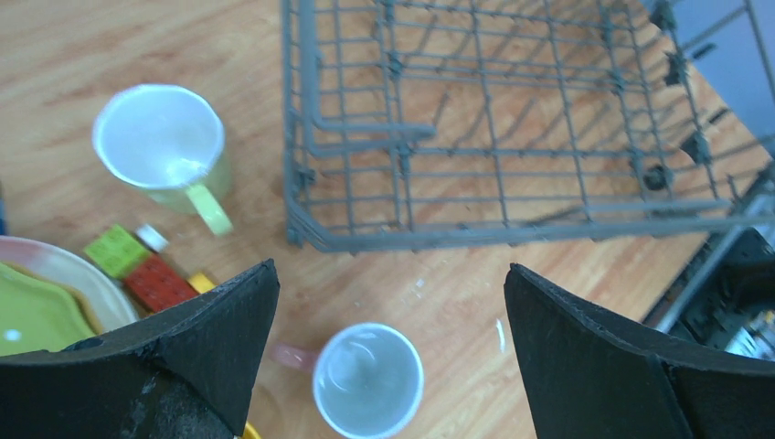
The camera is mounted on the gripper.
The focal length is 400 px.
1. Viewing this photo on a small screen that starts at the top and scrolls down, which of the red block at (160,288) or the mug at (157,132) comes into view last?
Options: the red block | the mug
the red block
2. If the mug were slid left in the camera's view with the gripper held still, would the two get closer?
Options: yes | no
no
